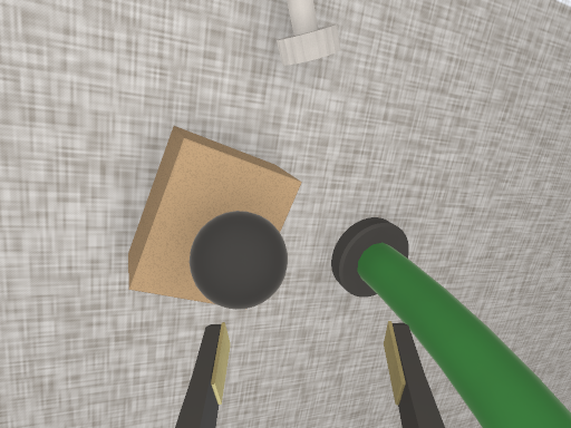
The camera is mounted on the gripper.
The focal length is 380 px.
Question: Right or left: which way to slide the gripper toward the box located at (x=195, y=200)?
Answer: Left

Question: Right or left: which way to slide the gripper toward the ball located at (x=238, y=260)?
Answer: Left

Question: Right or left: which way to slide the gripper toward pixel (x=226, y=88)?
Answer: Left

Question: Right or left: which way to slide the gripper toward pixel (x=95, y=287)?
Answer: Left

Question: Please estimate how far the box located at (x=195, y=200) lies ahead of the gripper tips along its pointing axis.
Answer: 0.149m

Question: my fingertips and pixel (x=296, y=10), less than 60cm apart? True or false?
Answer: True

